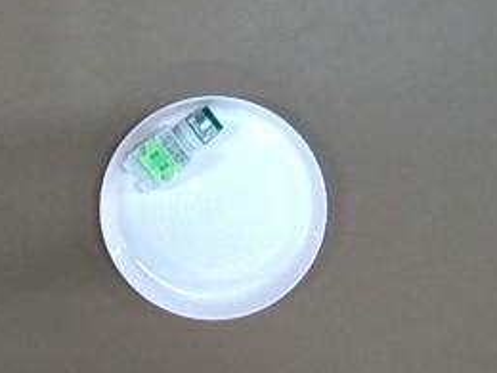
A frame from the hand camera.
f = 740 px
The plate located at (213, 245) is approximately 18.5 cm in width.
